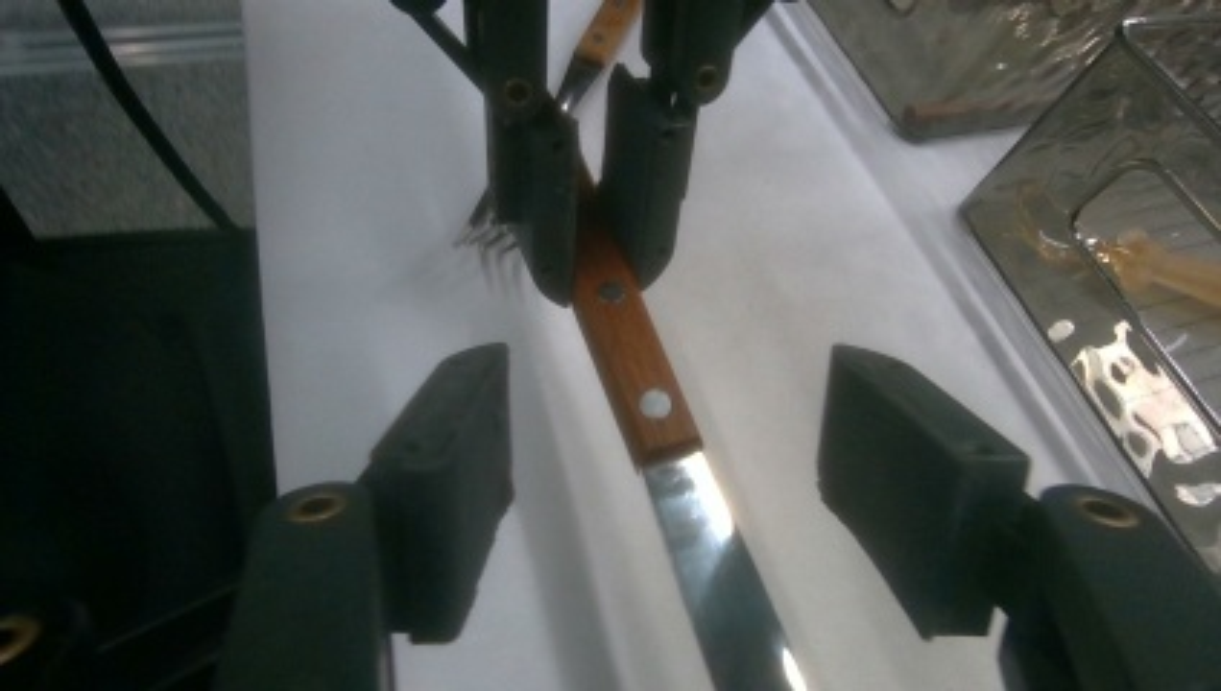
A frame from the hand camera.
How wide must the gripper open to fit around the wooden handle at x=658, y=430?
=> It measures about 1.3 centimetres.
